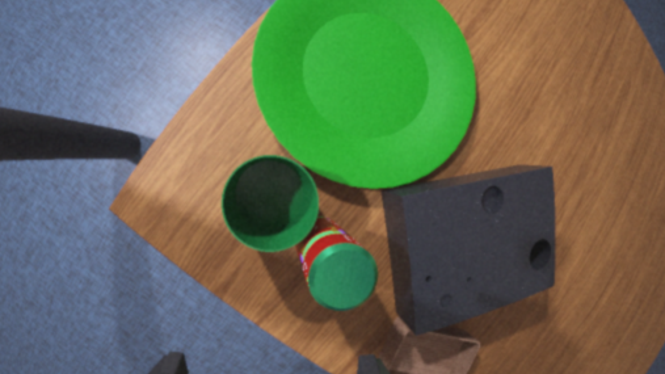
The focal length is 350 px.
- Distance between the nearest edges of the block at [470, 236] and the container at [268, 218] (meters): 0.082
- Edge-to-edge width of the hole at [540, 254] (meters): 0.037
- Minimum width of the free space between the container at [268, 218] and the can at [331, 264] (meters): 0.006
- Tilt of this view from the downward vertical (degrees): 11
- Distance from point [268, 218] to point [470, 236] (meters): 0.210
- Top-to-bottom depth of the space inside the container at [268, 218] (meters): 0.080
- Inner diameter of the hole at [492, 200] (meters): 0.030
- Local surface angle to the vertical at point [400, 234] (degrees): 1
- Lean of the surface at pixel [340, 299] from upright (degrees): 90
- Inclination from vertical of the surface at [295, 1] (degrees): 69
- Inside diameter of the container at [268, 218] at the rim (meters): 0.077
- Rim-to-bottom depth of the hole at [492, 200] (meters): 0.012
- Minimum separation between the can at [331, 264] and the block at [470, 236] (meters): 0.051
